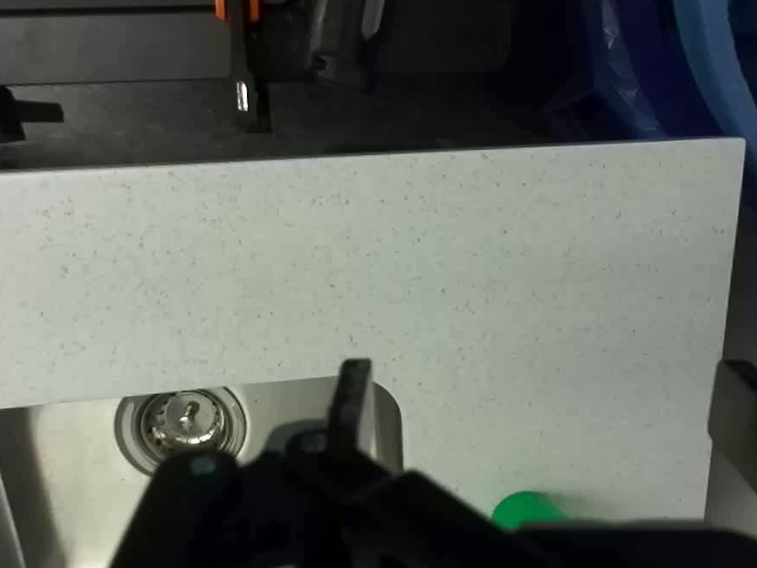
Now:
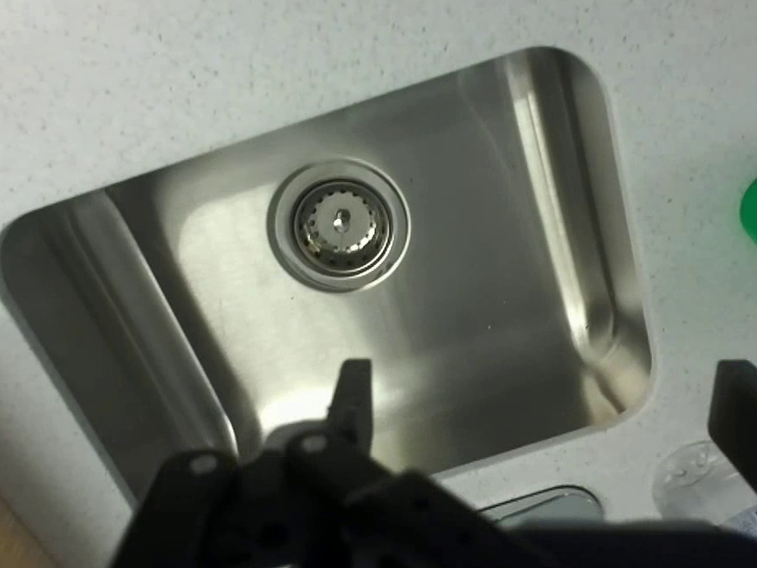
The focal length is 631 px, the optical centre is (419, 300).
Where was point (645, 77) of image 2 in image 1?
[431, 413]
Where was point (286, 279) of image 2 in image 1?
[122, 463]
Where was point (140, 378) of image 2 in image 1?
out of view
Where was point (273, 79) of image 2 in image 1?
[131, 361]
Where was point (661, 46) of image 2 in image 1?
[447, 394]
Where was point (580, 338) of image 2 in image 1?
hidden
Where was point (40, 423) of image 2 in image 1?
out of view
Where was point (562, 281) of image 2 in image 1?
hidden
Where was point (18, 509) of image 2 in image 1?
out of view
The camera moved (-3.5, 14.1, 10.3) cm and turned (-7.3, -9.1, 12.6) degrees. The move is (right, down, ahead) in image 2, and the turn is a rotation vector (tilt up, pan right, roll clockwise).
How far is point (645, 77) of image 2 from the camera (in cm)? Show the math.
Same point in image 1: (431, 413)
Lens distortion: small
Without the rotation = (431, 413) rotated by (7.3, 9.1, -12.6) degrees = (547, 317)
Shift in y = 317 − 77 = 240 px
Pixels from centre = 317 − 300 = 17 px
Depth = (focal length × move down − pixels from centre × move ahead) / shift = (631 × 14.1 − 17 × 10.3) / 240 = (8897.1 − 175.1) / 240 = 8722 / 240 = 36.3 cm
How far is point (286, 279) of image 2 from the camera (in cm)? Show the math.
Same point in image 1: (122, 463)
Lens distortion: small
Without the rotation = (122, 463) rotated by (7.3, 9.1, -12.6) degrees = (273, 419)
Shift in y = 419 − 279 = 140 px
Pixels from centre = 419 − 300 = 119 px
Depth = (focal length × move down − pixels from centre × move ahead) / shift = (631 × 14.1 − 119 × 10.3) / 140 = (8897.1 − 1225.7) / 140 = 7671.4 / 140 = 54.8 cm
